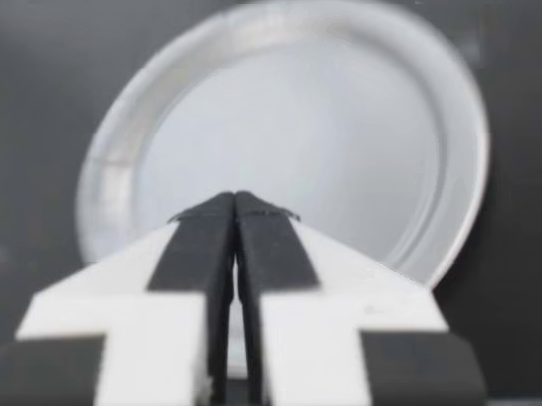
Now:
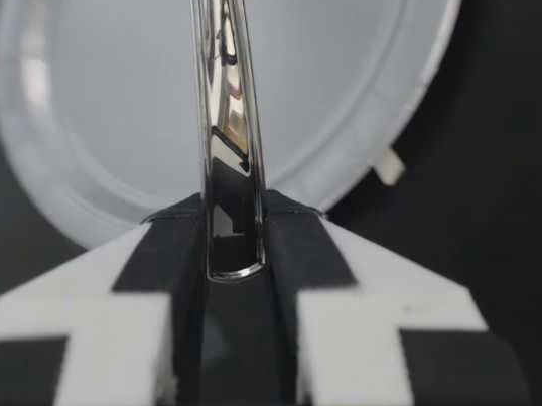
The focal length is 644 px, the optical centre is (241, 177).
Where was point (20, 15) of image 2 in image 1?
[119, 132]
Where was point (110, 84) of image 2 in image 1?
[180, 208]
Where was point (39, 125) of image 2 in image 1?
[111, 222]
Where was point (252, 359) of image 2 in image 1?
out of view
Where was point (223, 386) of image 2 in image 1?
out of view
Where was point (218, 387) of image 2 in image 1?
out of view
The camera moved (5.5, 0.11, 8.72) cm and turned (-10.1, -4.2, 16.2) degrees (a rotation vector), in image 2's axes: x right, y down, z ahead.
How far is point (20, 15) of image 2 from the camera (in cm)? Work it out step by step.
In image 1: (119, 132)
Lens distortion: small
Corrected for the turn = (119, 132) rotated by (10.1, 4.2, -16.2) degrees = (141, 48)
Shift in x = 141 - 20 = 121 px
Pixels from centre = 141 - 241 = -100 px
Depth = (focal length * move right - pixels from centre * move ahead) / shift = (644 * 5.5 - (-100) * 8.72) / 121 = (3542 - (-872)) / 121 = 4414 / 121 = 36.5 cm
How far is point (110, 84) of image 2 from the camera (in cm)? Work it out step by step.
In image 1: (180, 208)
Lens distortion: small
Corrected for the turn = (180, 208) rotated by (10.1, 4.2, -16.2) degrees = (222, 105)
Shift in x = 222 - 110 = 112 px
Pixels from centre = 222 - 241 = -19 px
Depth = (focal length * move right - pixels from centre * move ahead) / shift = (644 * 5.5 - (-19) * 8.72) / 112 = (3542 - (-165.68)) / 112 = 3707.68 / 112 = 33.1 cm
